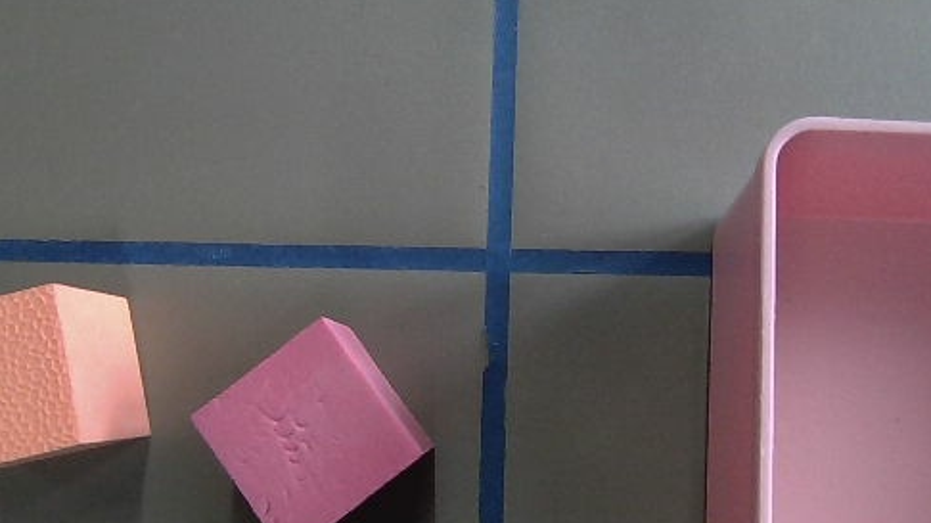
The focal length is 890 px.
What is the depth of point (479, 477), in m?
0.363
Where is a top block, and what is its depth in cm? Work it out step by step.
Position in the image: (25, 376)
Endpoints: (9, 296), (41, 456)
Size in the image = √((41 - 9)² + (456 - 296)²) = 163 px
Actual size ≈ 5.9 cm
Depth = focal length · actual size / size in the image = 890 · 5.9 / 163 = 32.2 cm
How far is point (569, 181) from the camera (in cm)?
37.1
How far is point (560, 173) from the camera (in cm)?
37.1
